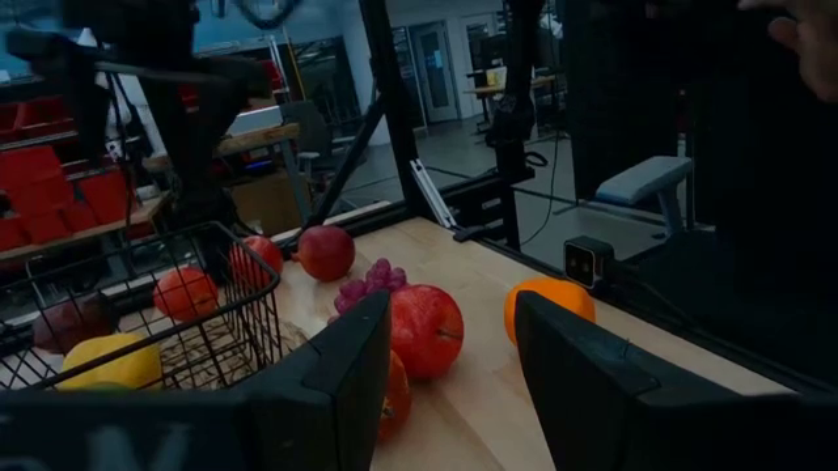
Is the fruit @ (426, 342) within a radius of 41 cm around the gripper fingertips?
Yes
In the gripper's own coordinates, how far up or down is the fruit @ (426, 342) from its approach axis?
14.6 cm down
